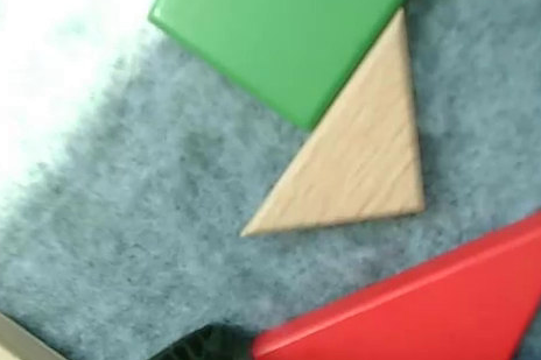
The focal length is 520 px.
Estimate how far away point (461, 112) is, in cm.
9.7
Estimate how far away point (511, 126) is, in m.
0.097
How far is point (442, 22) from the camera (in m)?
0.093
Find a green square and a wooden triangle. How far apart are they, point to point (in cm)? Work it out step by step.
Green square: pixel (285, 15), depth ≈ 8.8 cm
Wooden triangle: pixel (355, 168), depth ≈ 9.4 cm
Offset across the image ≈ 2.8 cm
Depth offset = 9.4 - 8.8 = 0.6 cm
Distance = √(offset across the image² + depth offset²) = √(2.8² + 0.6²) = 2.9 cm
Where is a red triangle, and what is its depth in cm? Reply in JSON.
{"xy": [424, 352], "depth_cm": 10.5}
